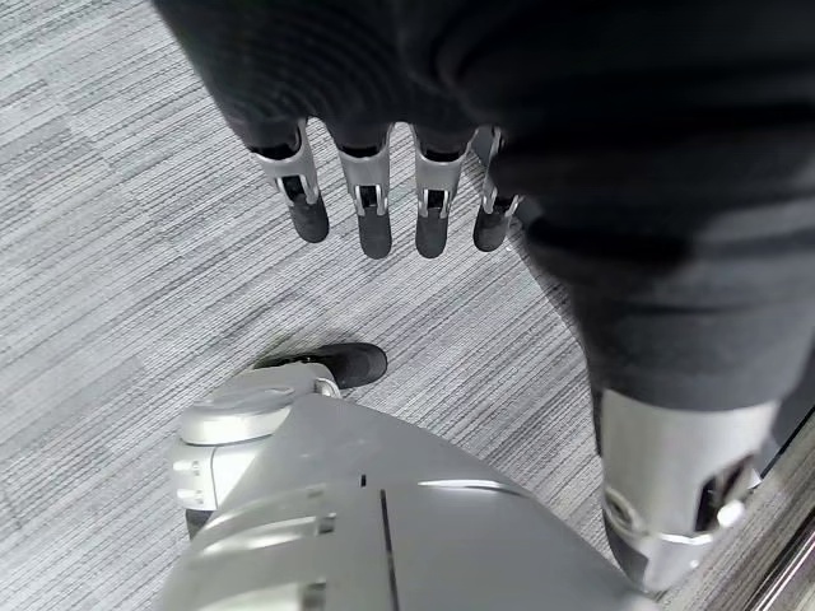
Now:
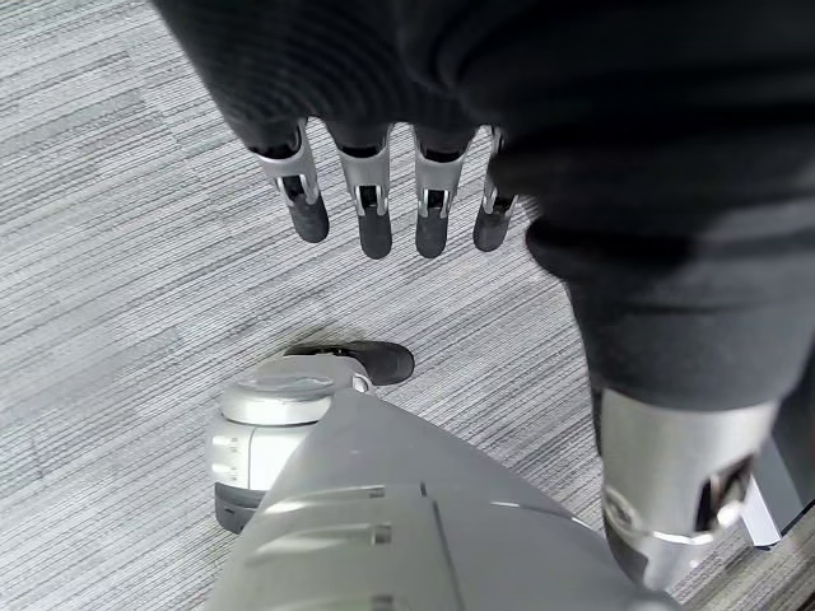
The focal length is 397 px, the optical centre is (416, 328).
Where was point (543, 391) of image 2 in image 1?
[518, 370]
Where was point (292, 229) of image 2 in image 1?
[244, 241]
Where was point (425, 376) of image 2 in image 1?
[400, 371]
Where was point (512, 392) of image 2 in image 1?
[488, 375]
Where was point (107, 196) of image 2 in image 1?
[44, 232]
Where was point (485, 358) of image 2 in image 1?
[458, 345]
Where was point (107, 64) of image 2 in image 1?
[26, 95]
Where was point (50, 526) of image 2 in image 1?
[37, 575]
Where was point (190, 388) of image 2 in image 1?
[160, 417]
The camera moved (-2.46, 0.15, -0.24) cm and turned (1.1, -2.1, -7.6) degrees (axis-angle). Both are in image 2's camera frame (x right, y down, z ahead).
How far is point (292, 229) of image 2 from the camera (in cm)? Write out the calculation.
Match in image 1: (244, 241)
Lens distortion: small
Corrected for the turn = (244, 241) rotated by (-1.1, 2.1, 7.6) degrees = (274, 230)
Shift in x = 274 - 292 = -18 px
Pixels from centre = 274 - 416 = -142 px
Depth = (focal length * move right - pixels from centre * move ahead) / shift = (397 * (-2.46) - (-142) * (-0.24)) / (-18) = (-976.62 - 34.08) / (-18) = -1010.7 / (-18) = 56.2 cm
